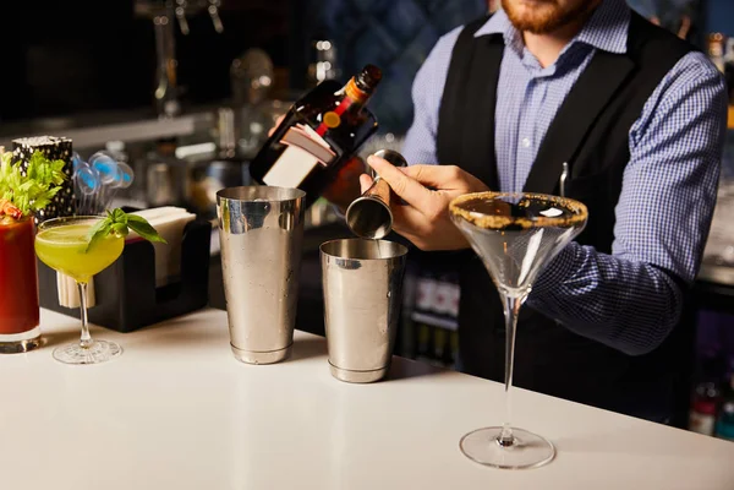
- the metal jigger depth: 128 cm
- the martini glass at x=513, y=276 length: 22 cm
- the liquor bottle at x=318, y=136 grasp width: 12 cm
- the coupe cocktail glass at x=80, y=268 size along longest axis: 14 cm
- depth order the black napkin holder vs the martini glass at x=513, y=276 - farther: the black napkin holder
